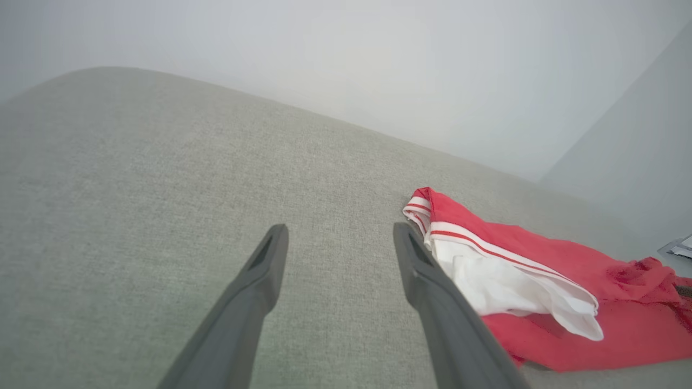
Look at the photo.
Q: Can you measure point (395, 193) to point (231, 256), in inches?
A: 7.2
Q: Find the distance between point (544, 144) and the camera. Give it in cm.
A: 67.8
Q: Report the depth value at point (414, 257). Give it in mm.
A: 85
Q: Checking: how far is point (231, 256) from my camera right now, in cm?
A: 18.5
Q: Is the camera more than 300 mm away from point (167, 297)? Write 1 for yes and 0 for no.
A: 0
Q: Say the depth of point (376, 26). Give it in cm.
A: 48.8
